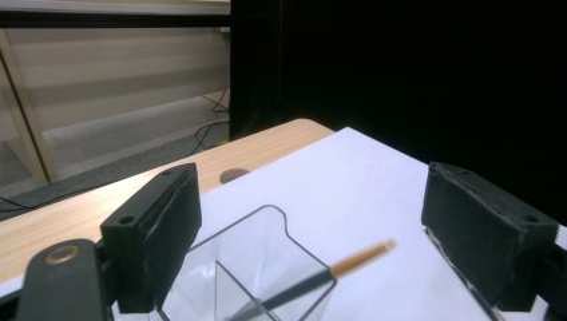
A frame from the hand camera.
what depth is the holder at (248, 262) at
18.5 centimetres.

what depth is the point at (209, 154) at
44.0 centimetres.

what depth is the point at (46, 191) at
122.7 centimetres.

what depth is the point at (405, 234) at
32.5 centimetres.

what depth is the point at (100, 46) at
115.0 centimetres.

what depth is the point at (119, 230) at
6.1 centimetres.

